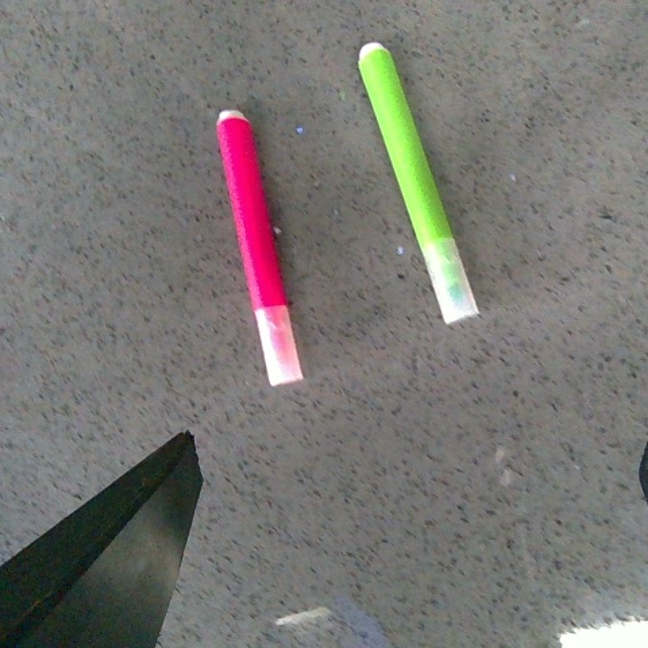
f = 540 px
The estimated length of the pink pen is thirteen centimetres.
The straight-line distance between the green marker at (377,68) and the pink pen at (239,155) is seven centimetres.
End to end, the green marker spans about thirteen centimetres.
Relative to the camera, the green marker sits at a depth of twenty-four centimetres.
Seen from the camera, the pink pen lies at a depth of twenty-five centimetres.
